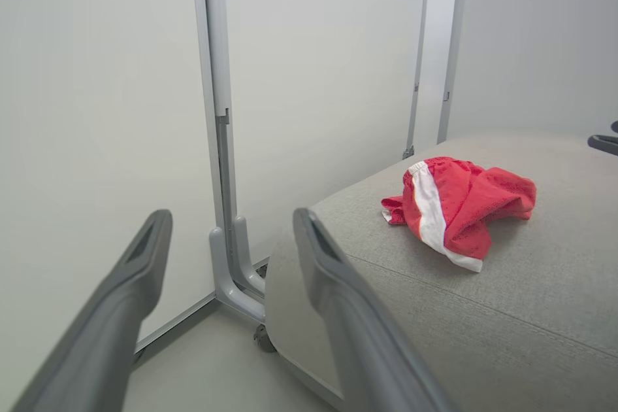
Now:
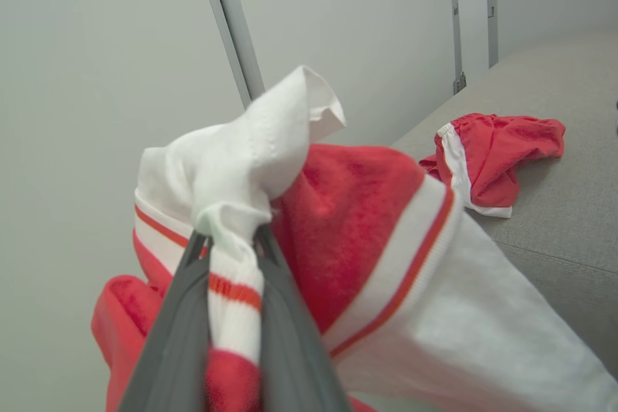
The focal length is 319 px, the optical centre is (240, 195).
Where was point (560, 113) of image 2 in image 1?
hidden
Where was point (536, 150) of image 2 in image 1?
[517, 200]
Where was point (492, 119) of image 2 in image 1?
[468, 164]
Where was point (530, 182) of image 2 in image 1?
[498, 239]
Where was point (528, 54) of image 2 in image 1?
[477, 136]
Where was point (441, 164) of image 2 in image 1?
[408, 204]
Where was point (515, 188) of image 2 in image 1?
[487, 240]
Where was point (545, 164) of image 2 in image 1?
[512, 224]
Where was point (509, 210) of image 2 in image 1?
[480, 264]
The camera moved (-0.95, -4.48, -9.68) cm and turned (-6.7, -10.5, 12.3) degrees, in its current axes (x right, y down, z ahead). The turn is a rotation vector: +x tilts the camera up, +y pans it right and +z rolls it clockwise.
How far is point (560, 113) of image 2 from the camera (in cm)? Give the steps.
In image 1: hidden, so can't triangulate
Depth by eye ≈ 51.9 cm
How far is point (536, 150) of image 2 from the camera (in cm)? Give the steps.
In image 1: (517, 200)
Lens distortion: too large to triangulate
Depth by eye ≈ 36.6 cm
